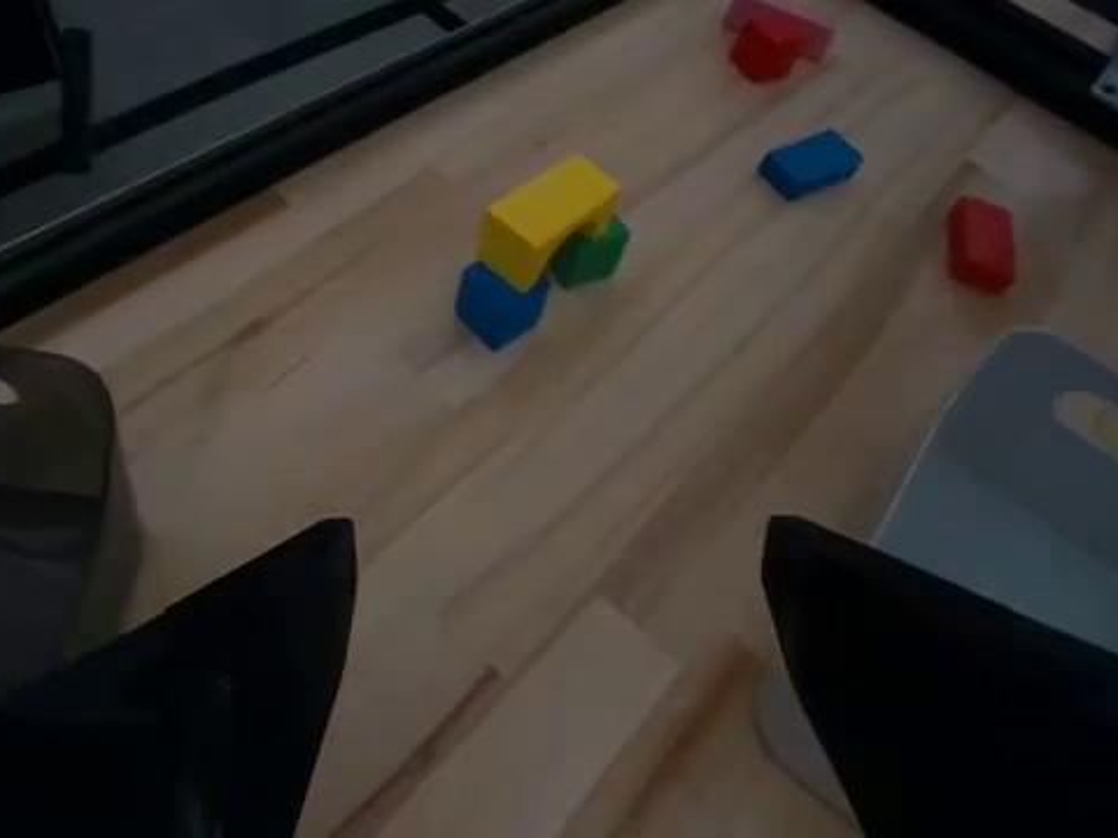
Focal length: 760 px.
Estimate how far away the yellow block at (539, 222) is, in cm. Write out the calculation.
Physical span ≈ 6.7 cm
Opposite edges: (488, 264), (602, 172)
Span in the image = sqrt((602 - 488)^2 + (264 - 172)^2) = 146 px
Depth = focal length * physical span / span in the image = 760 * 6.7 / 146 = 34.9 cm
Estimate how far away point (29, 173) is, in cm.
143.1
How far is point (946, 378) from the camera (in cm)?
39.3
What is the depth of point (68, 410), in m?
0.240
